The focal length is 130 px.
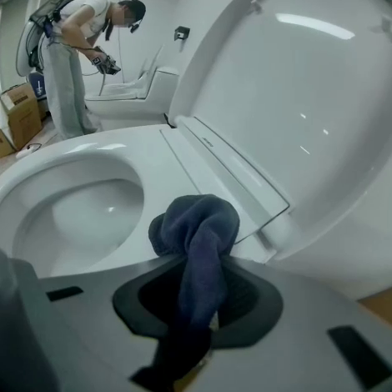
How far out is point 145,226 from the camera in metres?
0.152

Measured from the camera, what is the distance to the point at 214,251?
95 mm

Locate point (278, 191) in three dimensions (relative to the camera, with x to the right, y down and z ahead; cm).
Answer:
(12.2, -0.7, 16.4)

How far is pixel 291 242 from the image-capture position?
134 mm

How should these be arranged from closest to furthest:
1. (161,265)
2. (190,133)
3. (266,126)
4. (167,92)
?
(161,265), (266,126), (190,133), (167,92)

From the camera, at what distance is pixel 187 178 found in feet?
0.678

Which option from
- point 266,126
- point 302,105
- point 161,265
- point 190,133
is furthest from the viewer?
point 190,133

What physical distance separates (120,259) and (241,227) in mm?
155

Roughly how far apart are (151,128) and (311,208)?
0.365m

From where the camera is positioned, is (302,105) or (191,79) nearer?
(302,105)

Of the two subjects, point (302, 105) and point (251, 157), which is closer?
point (302, 105)

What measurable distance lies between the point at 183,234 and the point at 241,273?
0.190ft

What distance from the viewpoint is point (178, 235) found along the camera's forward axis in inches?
4.29

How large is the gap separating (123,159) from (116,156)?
0.018 meters

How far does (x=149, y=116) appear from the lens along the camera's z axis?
34.20 inches

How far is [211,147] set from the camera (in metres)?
0.216

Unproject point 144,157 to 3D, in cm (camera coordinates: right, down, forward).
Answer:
(-10.0, -7.3, 22.7)

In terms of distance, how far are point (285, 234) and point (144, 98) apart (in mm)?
1081

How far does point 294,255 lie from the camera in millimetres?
105

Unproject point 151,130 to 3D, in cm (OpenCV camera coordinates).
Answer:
(-11.3, -16.3, 28.5)

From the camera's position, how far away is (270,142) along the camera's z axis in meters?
0.164

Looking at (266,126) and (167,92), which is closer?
(266,126)

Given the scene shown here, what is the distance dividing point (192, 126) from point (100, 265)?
11.83 inches
